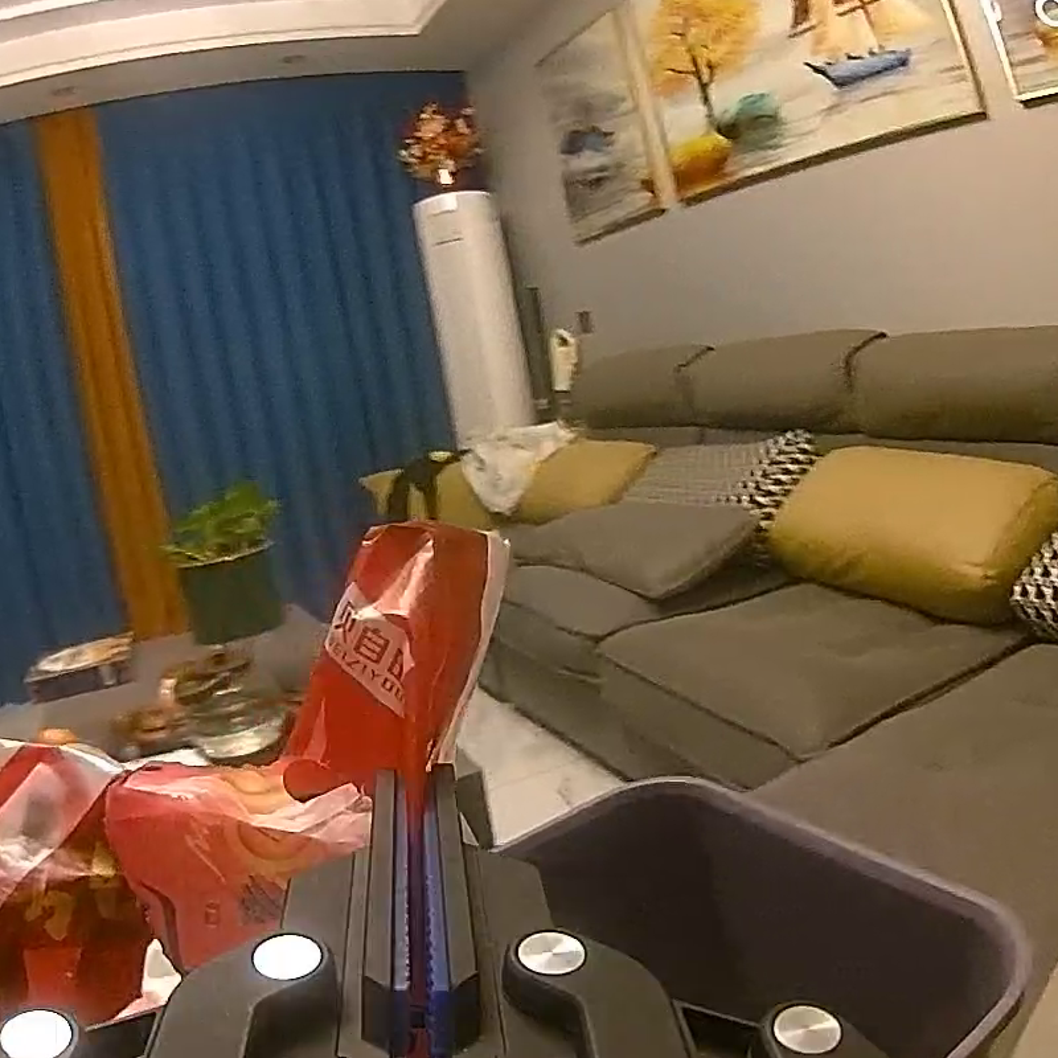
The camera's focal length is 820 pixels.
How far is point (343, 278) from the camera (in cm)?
326.1
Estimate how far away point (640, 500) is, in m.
2.137
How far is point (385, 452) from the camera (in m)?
3.434
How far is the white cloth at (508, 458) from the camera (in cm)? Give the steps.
Real size ≈ 32.6 cm
Edges: (477, 498), (536, 424)
Size in the image = √((536 − 477)² + (498 − 424)²) = 95 px
Distance from the camera = focal length × real size / size in the image = 820 × 32.6 / 95 = 281.4 cm
